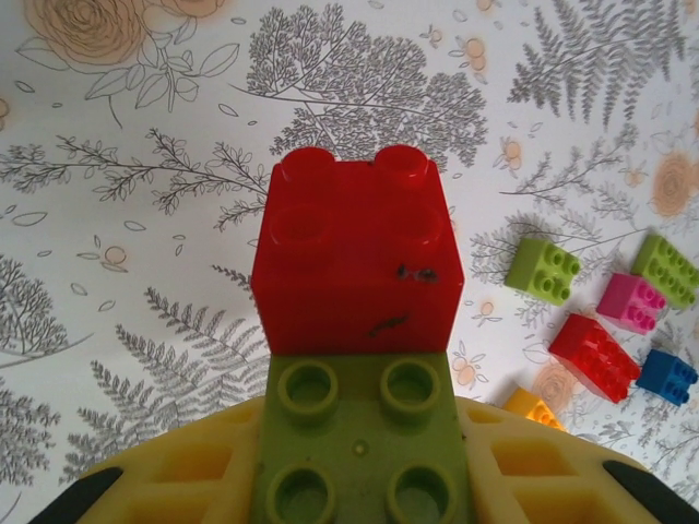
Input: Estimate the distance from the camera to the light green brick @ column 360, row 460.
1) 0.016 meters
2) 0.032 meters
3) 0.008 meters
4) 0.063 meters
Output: 4) 0.063 meters
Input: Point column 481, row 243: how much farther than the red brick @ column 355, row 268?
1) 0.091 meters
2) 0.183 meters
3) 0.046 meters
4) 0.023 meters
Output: 2) 0.183 meters
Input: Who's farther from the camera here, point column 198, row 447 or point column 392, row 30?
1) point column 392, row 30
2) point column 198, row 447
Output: 1) point column 392, row 30
